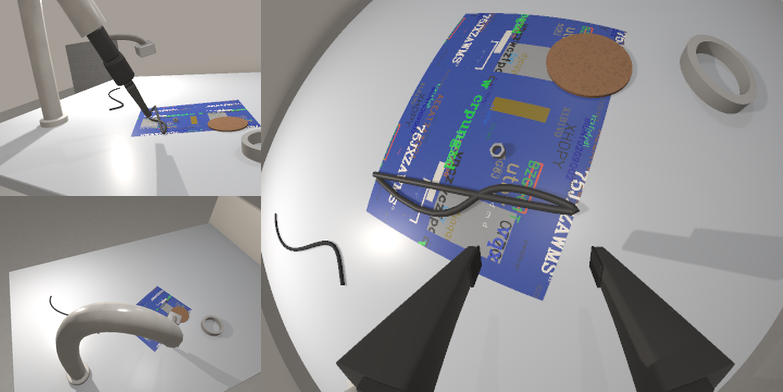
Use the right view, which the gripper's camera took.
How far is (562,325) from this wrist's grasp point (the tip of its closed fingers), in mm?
94

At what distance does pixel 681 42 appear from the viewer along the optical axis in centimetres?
19.0

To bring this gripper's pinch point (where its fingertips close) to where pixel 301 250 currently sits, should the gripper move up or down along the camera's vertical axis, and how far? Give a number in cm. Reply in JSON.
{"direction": "down", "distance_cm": 6.0}

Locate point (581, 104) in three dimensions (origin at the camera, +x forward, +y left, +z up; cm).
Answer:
(20.4, -5.6, 8.8)

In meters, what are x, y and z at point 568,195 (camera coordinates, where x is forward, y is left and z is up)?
(0.194, -0.039, 0.000)

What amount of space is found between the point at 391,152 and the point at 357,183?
0.071 metres

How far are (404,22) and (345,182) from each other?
29.1cm

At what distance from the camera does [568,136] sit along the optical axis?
0.202 m

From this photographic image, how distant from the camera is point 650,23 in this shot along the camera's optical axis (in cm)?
20.2

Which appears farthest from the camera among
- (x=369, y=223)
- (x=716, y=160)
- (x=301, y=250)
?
(x=301, y=250)

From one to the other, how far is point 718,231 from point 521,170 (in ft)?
0.643

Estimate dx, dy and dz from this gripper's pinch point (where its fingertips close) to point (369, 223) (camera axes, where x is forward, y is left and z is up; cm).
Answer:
(10.5, 19.0, 0.3)

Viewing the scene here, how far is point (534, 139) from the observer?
0.681ft

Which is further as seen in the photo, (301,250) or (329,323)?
(301,250)

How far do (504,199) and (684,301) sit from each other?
0.189m

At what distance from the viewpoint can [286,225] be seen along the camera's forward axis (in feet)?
0.974

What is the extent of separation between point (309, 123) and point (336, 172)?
8.09 inches

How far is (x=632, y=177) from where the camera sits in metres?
0.185

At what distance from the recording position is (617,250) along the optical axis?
0.586ft

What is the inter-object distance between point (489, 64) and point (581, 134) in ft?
0.441

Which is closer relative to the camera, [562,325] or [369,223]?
[562,325]

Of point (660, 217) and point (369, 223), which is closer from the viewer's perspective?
point (660, 217)

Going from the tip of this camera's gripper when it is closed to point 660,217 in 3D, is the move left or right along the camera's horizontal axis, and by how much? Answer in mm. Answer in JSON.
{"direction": "right", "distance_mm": 111}

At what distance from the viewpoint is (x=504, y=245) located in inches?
7.83

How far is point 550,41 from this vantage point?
0.223 meters

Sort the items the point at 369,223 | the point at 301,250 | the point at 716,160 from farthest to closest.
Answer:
the point at 301,250 > the point at 369,223 > the point at 716,160

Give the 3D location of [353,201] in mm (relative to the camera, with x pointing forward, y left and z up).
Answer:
(249, 223, -8)
